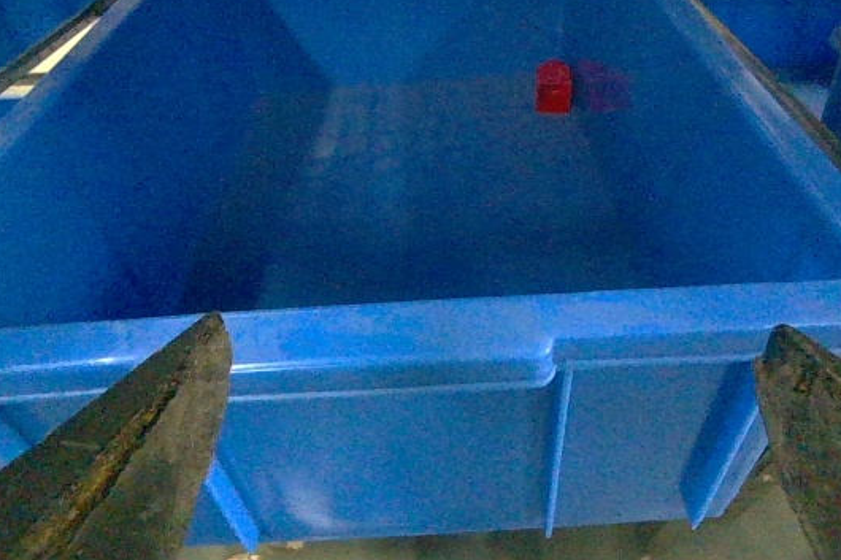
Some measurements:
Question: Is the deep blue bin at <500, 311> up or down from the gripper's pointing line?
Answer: down

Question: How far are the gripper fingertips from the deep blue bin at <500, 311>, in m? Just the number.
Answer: 0.088

